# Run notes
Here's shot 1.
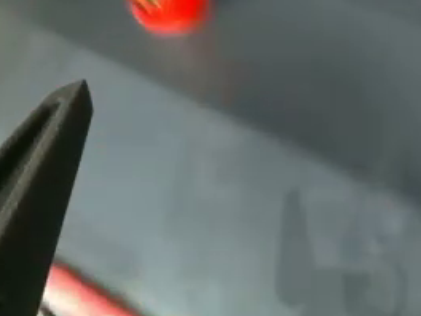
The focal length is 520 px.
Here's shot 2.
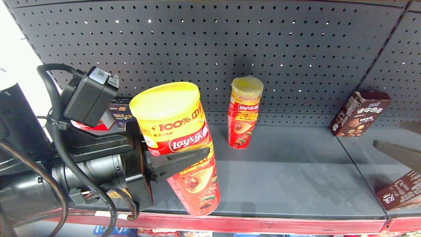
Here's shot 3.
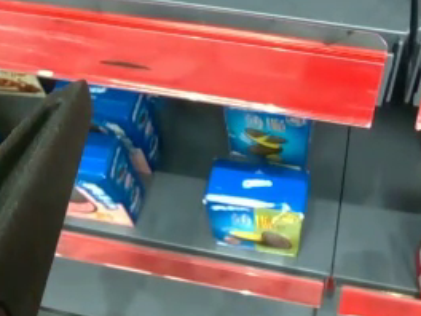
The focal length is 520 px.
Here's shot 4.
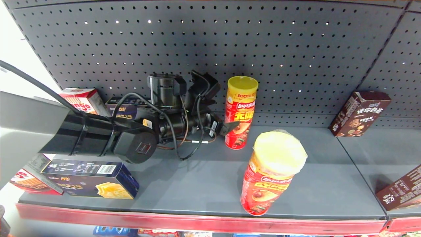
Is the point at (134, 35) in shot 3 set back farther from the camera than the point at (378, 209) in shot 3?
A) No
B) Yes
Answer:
A
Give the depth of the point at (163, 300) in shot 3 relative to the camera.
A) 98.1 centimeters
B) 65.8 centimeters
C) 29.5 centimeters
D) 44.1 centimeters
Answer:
A
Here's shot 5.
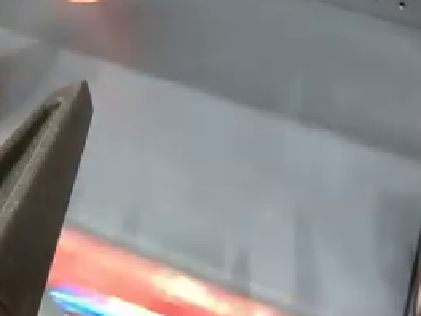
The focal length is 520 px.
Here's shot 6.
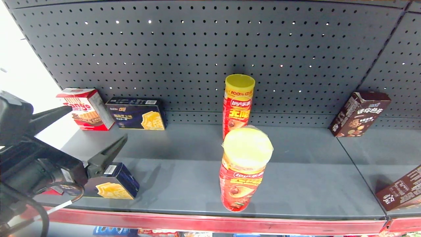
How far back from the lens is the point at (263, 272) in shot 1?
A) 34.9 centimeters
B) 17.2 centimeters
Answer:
A
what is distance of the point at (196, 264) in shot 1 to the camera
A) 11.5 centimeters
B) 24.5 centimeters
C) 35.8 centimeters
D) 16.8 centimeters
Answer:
C
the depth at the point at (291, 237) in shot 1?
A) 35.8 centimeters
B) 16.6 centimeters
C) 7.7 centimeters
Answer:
A
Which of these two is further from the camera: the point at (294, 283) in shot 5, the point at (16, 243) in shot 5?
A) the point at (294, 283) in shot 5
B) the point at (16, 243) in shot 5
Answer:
A
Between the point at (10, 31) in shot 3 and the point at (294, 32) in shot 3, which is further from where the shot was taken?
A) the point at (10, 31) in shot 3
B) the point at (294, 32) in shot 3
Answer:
A
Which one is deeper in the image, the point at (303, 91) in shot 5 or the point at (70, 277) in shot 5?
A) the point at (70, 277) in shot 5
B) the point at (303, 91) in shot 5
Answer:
B
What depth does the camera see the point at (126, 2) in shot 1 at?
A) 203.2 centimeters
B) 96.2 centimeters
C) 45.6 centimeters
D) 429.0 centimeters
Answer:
C
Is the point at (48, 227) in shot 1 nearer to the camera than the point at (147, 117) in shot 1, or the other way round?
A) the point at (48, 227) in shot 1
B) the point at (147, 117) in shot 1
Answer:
A
